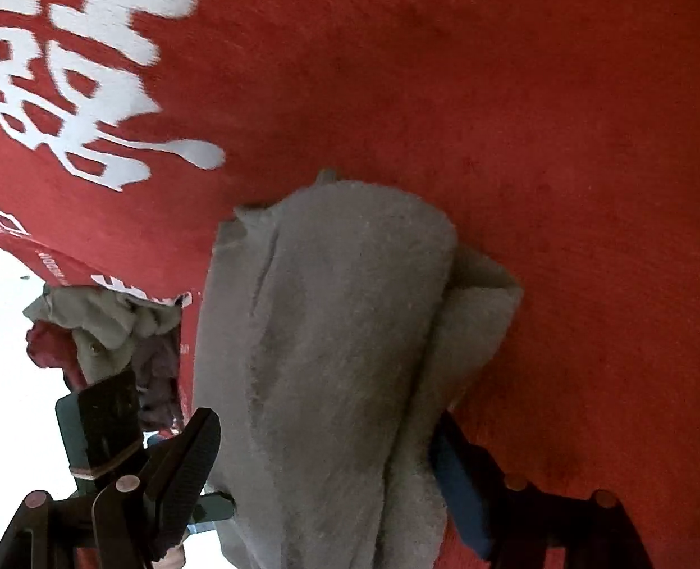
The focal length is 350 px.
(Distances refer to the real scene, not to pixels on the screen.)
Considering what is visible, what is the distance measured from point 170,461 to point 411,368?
0.073m

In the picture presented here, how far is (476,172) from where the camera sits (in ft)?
0.399

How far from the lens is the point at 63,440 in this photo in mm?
172

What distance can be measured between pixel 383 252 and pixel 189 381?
0.878m

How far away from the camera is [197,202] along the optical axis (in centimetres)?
23.2

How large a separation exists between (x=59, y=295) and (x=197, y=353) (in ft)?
3.325

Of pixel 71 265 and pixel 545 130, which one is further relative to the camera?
pixel 71 265

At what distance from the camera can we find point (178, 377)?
97.4cm

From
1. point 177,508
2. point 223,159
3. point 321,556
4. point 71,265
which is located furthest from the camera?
point 71,265

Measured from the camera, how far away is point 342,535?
9.5 centimetres

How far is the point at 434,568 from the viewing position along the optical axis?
0.352 feet

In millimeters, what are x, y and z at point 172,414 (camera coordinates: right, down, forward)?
(-627, 451, 1046)

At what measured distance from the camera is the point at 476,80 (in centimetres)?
10.2

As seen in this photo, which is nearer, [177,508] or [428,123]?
[177,508]

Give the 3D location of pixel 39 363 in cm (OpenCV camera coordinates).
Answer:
(-111.1, 24.9, 84.3)

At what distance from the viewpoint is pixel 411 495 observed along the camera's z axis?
96mm

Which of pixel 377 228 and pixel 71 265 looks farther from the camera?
pixel 71 265

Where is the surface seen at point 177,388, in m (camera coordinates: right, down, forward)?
(-0.572, 0.339, 1.009)

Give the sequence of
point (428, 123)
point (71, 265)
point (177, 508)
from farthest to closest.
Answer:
point (71, 265) > point (428, 123) > point (177, 508)

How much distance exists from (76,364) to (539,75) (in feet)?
4.417

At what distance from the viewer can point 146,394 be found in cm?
99.6

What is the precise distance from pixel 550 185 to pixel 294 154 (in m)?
0.124

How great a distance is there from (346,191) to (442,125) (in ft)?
0.173
